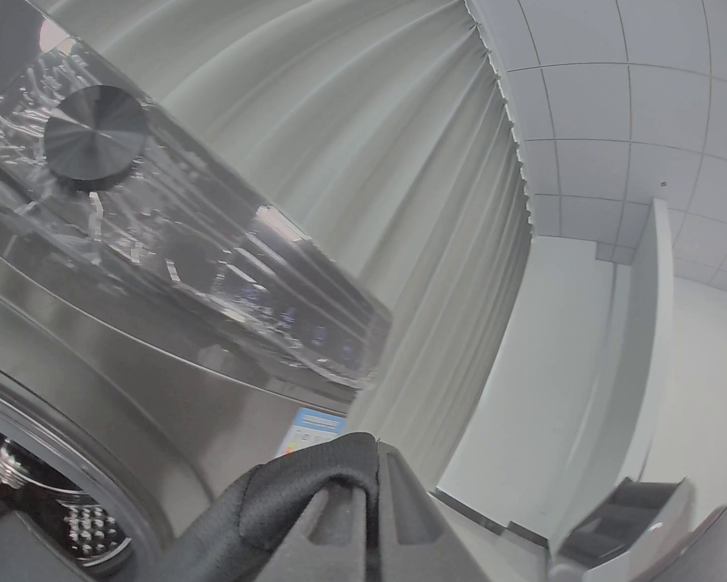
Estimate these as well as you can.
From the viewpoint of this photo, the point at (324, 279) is 0.215 meters away.
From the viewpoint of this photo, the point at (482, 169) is 1.337 meters away.
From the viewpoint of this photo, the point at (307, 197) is 0.648 meters away.
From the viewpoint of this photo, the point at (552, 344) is 2.012 meters away.
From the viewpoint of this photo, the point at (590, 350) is 1.813 meters away.
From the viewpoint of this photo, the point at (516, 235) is 2.039 meters away.
